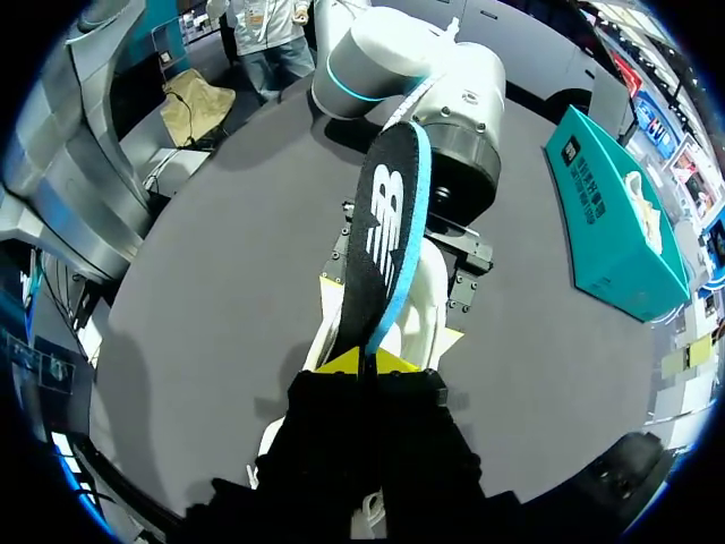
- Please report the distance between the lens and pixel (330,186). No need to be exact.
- 12 in
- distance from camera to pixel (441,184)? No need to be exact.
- 5 in
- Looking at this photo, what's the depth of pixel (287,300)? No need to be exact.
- 9 in
